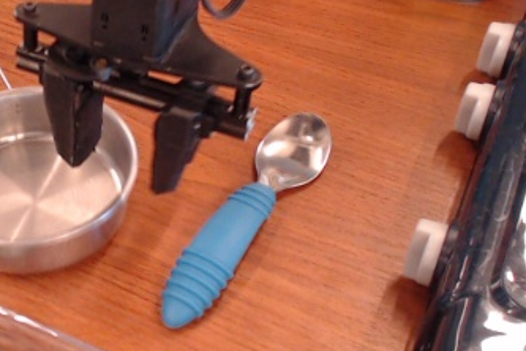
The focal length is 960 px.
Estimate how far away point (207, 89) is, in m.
0.37
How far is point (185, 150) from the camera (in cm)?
37.7
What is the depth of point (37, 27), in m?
0.39
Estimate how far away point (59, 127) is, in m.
0.40
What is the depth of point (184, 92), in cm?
37.2
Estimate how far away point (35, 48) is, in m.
0.40
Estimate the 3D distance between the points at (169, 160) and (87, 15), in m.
0.07
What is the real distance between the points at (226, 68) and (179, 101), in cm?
2.2
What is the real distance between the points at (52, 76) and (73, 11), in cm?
2.8
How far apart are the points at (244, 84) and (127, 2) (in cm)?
5.3
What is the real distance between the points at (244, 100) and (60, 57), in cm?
7.6
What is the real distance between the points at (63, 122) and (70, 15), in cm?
4.5
